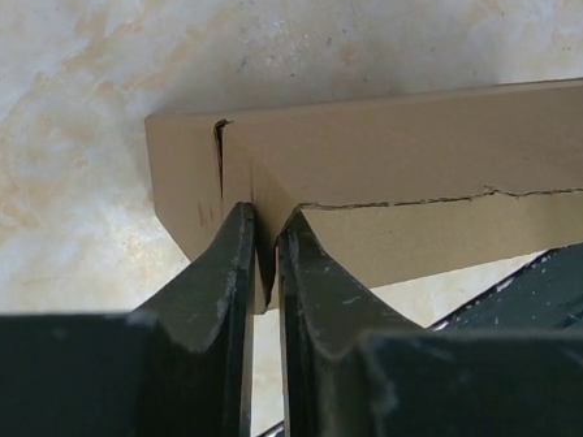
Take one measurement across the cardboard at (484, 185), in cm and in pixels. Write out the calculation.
Real size ~ 6.2 cm
Endpoints: (476, 90), (491, 260)
Apparent size = sqrt((491 - 476)**2 + (260 - 90)**2) = 171 px
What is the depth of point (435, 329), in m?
0.07
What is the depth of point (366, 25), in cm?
38.2
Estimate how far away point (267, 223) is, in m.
0.15
